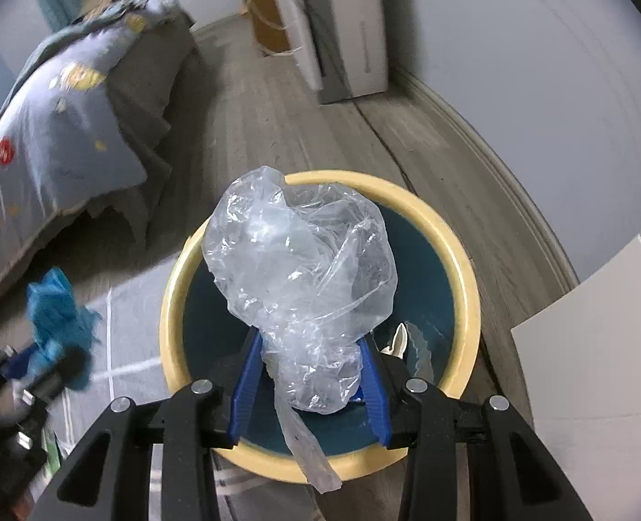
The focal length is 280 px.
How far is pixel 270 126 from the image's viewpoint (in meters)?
0.759

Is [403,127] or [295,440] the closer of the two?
[295,440]

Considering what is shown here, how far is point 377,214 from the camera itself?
0.109 m

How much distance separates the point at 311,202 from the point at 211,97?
3.859ft

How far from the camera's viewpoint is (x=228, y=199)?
0.107 metres

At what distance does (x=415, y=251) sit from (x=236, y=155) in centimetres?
63.9

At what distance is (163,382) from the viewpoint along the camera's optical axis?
219mm

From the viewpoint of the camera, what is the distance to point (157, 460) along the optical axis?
183mm

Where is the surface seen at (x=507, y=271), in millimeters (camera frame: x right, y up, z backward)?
(356, -19, -442)

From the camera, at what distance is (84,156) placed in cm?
38.2

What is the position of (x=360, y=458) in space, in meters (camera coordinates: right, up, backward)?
(0.028, -0.128, -0.146)

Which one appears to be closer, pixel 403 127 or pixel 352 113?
pixel 403 127

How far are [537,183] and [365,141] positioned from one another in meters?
0.429

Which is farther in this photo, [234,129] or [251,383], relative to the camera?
[234,129]

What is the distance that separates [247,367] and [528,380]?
474 millimetres

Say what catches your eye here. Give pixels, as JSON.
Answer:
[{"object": "crumpled clear plastic bag", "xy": [300, 261]}, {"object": "white panel", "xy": [599, 347]}, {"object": "blue wad", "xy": [57, 306]}]

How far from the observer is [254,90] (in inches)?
35.67

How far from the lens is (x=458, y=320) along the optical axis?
0.182 m
